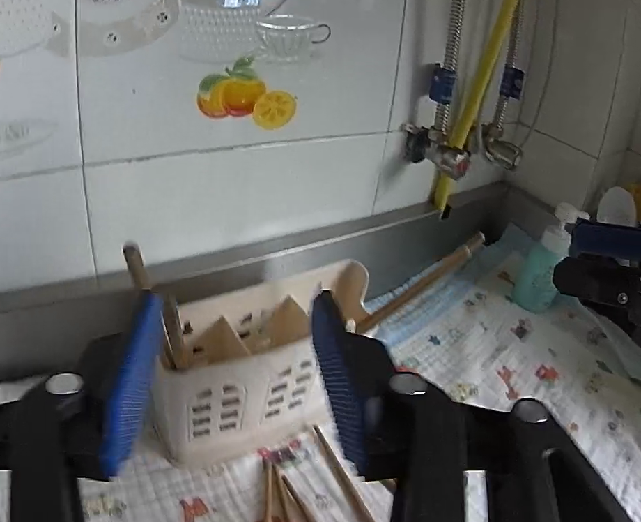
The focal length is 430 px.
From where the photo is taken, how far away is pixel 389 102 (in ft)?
1.490

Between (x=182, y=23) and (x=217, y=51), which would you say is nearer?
(x=182, y=23)

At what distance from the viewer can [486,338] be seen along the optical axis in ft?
1.760

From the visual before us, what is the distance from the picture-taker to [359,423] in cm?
8.2

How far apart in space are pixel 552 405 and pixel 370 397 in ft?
1.569

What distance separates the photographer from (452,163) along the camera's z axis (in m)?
0.464

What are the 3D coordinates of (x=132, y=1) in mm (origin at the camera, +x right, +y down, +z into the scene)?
(-132, -188, 248)

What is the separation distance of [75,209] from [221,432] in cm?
22.0

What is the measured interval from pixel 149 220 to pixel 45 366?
17.9cm

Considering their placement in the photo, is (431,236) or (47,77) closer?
(47,77)

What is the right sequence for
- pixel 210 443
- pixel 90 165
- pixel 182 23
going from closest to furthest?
pixel 182 23, pixel 90 165, pixel 210 443

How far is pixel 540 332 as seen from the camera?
55.4 cm

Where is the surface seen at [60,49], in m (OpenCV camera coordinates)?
(-0.182, -0.147, 0.237)

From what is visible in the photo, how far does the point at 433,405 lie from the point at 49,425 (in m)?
0.072

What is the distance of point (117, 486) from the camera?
0.984ft

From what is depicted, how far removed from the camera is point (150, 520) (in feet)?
0.932

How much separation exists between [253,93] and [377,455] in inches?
13.34

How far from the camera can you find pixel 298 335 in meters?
0.365

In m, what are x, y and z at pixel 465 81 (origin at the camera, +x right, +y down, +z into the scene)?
(0.203, -0.227, 0.518)

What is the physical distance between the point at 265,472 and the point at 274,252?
0.220 m

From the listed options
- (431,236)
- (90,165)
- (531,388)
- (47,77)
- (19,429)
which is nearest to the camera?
(19,429)

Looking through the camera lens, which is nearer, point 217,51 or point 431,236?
point 217,51

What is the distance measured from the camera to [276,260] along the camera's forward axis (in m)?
0.444
